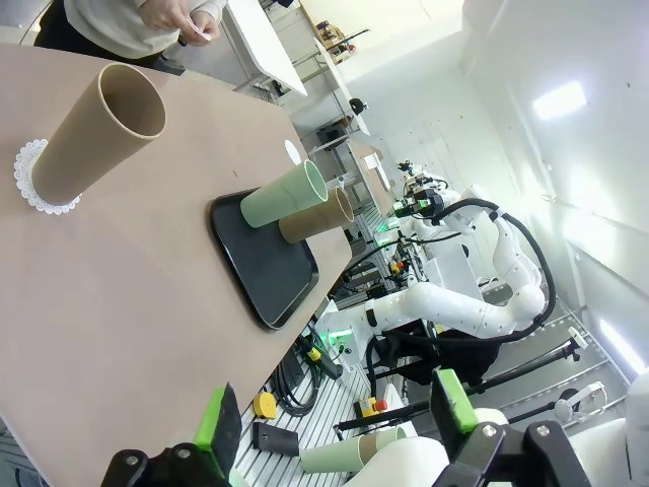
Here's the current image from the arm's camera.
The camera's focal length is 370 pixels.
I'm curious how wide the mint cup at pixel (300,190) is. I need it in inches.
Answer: 2.7 in wide.
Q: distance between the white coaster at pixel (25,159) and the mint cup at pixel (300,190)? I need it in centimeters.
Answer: 44.9 cm or so.
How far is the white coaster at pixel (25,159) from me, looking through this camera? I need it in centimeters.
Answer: Roughly 30.0 cm from the viewpoint.
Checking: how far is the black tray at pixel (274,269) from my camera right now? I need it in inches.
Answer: Somewhere near 29.0 in.
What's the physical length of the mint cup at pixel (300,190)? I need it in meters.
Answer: It's about 0.170 m long.
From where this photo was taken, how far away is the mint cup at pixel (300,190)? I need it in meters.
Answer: The mint cup at pixel (300,190) sits about 0.646 m away.
